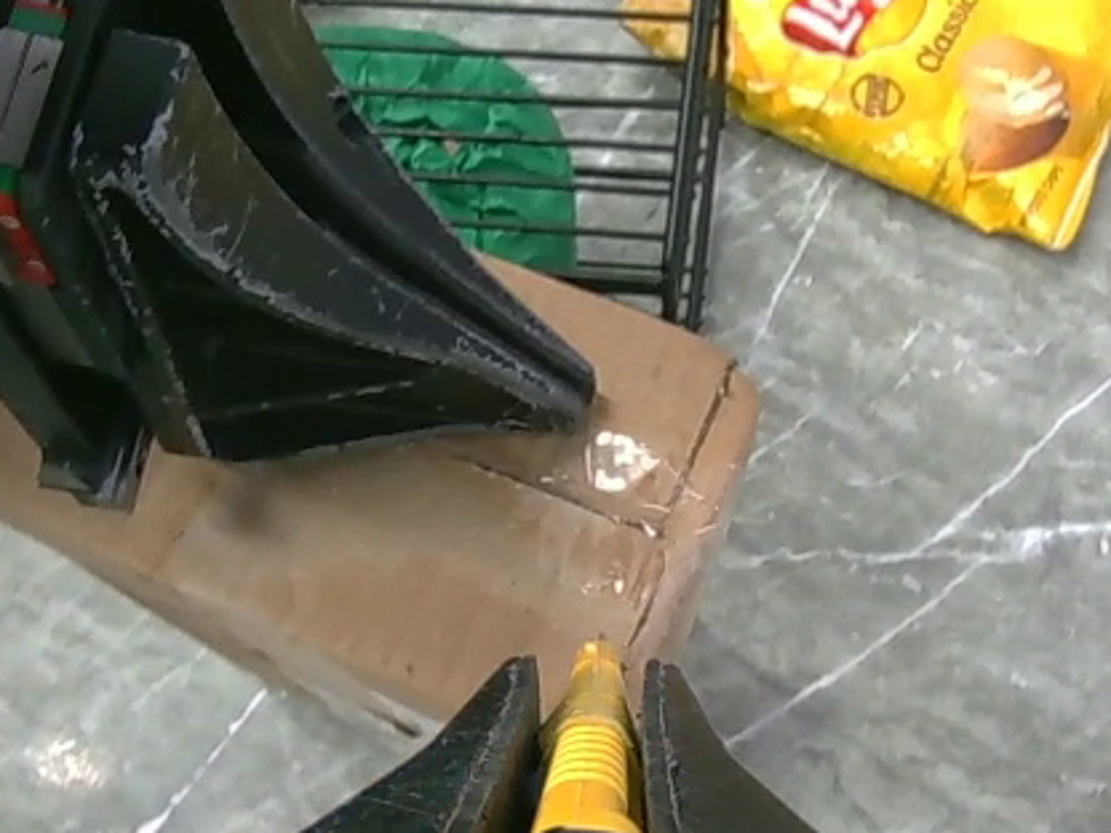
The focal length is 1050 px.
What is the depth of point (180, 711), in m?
0.447
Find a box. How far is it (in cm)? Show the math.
Pixel: (340, 564)
Edges: (105, 579), (754, 433)
Apparent span = √((754 - 105)² + (579 - 433)²) = 665 px
Real span ≈ 15.2 cm
Distance from the camera = focal length × real span / apparent span = 1050 × 15.2 / 665 = 24.0 cm
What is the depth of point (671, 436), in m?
0.235
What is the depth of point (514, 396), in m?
0.217
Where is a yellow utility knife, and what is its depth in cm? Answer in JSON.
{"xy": [588, 756], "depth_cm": 11.0}
